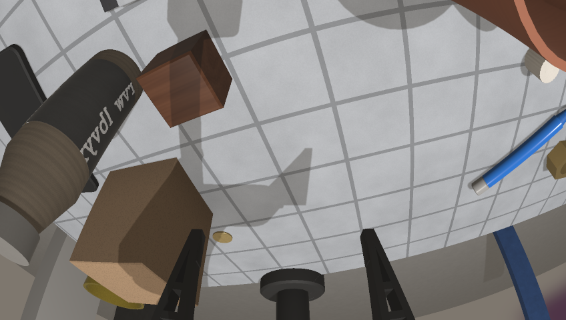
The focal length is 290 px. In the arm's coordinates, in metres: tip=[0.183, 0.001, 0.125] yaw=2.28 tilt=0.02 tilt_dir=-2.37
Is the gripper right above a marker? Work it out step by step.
Marker: pixel (520, 153)
Spot straight below the gripper: (282, 116)
Offset right in the picture ~ 0.218 m
Offset up in the picture ~ -0.024 m
Picture right, in the arm's axes = (cos(yaw), sin(yaw)) = (cos(2.28), sin(2.28)) = (-0.651, 0.759)
Picture up, in the arm's axes = (-sin(yaw), cos(yaw)) = (-0.759, -0.651)
Move = offset right * picture right + offset up * picture up = 0.218 * (-0.651, 0.759) + (-0.024) * (-0.759, -0.651) = (-0.124, 0.181) m
Target = tip + move = (0.183, 0.001) + (-0.124, 0.181) = (0.059, 0.182) m
Length of the move = sqrt((-0.124)**2 + 0.181**2) = 0.219 m
Lined up (within 0.02 m)? 0.219 >= 0.02, so no
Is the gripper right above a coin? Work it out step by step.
Coin: pixel (222, 237)
Spot straight below the gripper: (282, 116)
Offset right in the picture ~ -0.065 m
Offset up in the picture ~ -0.151 m
Picture right, in the arm's axes = (cos(yaw), sin(yaw)) = (cos(2.28), sin(2.28)) = (-0.651, 0.759)
Picture up, in the arm's axes = (-sin(yaw), cos(yaw)) = (-0.759, -0.651)
Move = offset right * picture right + offset up * picture up = -0.065 * (-0.651, 0.759) + (-0.151) * (-0.759, -0.651) = (0.157, 0.049) m
Target = tip + move = (0.183, 0.001) + (0.157, 0.049) = (0.340, 0.050) m
Length of the move = sqrt(0.157**2 + 0.049**2) = 0.164 m
Lined up (within 0.02 m)? 0.164 >= 0.02, so no
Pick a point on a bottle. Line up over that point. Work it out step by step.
Bottle: pixel (62, 149)
Spot straight below the gripper: (282, 116)
Offset right in the picture ~ -0.095 m
Offset up in the picture ~ 0.047 m (measured parallel to the ground, though from here the point appears below the landing spot)
Picture right, in the arm's axes = (cos(yaw), sin(yaw)) = (cos(2.28), sin(2.28)) = (-0.651, 0.759)
Picture up, in the arm's axes = (-sin(yaw), cos(yaw)) = (-0.759, -0.651)
Move = offset right * picture right + offset up * picture up = -0.095 * (-0.651, 0.759) + 0.047 * (-0.759, -0.651) = (0.026, -0.103) m
Target = tip + move = (0.183, 0.001) + (0.026, -0.103) = (0.209, -0.102) m
Length of the move = sqrt(0.026**2 + (-0.103)**2) = 0.106 m
Lined up to begin with (within 0.02 m)? 0.106 >= 0.02, so no
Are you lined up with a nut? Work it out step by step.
Nut: pixel (557, 161)
Spot straight below the gripper: (282, 116)
Offset right in the picture ~ 0.284 m
Offset up in the picture ~ -0.030 m
Picture right, in the arm's axes = (cos(yaw), sin(yaw)) = (cos(2.28), sin(2.28)) = (-0.651, 0.759)
Picture up, in the arm's axes = (-sin(yaw), cos(yaw)) = (-0.759, -0.651)
Move = offset right * picture right + offset up * picture up = 0.284 * (-0.651, 0.759) + (-0.030) * (-0.759, -0.651) = (-0.162, 0.235) m
Target = tip + move = (0.183, 0.001) + (-0.162, 0.235) = (0.021, 0.236) m
Length of the move = sqrt((-0.162)**2 + 0.235**2) = 0.285 m
Lined up (within 0.02 m)? 0.285 >= 0.02, so no
